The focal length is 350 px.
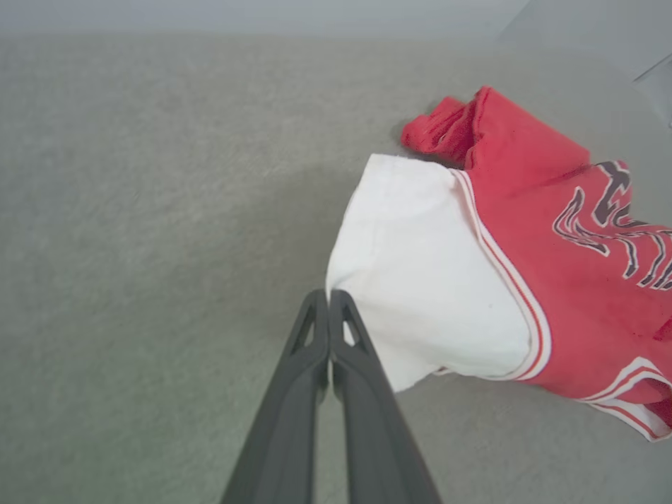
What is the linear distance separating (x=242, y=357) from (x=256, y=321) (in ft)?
0.065

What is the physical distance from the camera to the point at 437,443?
20.6 cm

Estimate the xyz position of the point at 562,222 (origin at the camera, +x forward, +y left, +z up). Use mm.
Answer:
(239, -158, 21)

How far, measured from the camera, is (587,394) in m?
0.203

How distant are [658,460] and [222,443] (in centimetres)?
35.6

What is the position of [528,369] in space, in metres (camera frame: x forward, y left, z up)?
(0.160, -0.089, -0.054)

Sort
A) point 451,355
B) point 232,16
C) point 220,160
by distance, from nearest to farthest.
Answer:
1. point 451,355
2. point 220,160
3. point 232,16

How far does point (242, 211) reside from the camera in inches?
8.14

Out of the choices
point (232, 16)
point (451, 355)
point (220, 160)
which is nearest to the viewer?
point (451, 355)

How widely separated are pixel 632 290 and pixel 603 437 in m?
0.118

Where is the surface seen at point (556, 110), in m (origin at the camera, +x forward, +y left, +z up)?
(0.373, -0.244, 0.156)

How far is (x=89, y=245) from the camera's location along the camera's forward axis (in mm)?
173

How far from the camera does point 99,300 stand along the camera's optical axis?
0.166 metres

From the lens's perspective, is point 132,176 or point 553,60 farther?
point 553,60

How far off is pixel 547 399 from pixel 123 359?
0.273 m

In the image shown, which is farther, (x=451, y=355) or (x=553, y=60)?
(x=553, y=60)

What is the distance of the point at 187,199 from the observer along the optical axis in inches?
7.80

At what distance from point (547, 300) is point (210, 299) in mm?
179

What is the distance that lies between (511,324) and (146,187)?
20.4 centimetres

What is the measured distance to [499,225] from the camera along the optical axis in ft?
0.672

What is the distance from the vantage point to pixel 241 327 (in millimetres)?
184

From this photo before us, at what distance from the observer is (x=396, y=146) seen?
267 mm

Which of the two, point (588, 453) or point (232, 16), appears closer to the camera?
point (588, 453)
